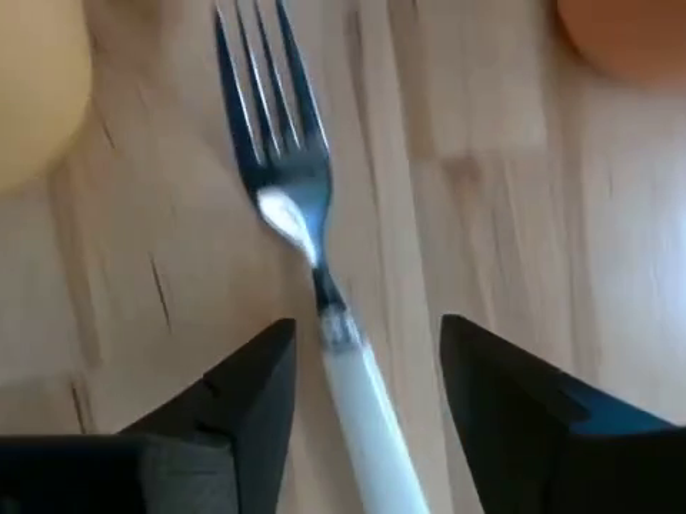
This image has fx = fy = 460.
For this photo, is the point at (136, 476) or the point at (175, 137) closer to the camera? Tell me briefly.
The nearer one is the point at (136, 476).
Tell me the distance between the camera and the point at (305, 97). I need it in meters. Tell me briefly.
I'd estimate 0.125m.
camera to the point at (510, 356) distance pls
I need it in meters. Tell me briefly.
0.083m from the camera.
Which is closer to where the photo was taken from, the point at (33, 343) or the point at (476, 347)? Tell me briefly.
Pretty sure it's the point at (476, 347).
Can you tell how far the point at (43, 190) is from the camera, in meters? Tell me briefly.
It's roughly 0.112m from the lens.
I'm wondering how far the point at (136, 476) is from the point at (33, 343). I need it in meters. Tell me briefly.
That's roughly 0.099m.
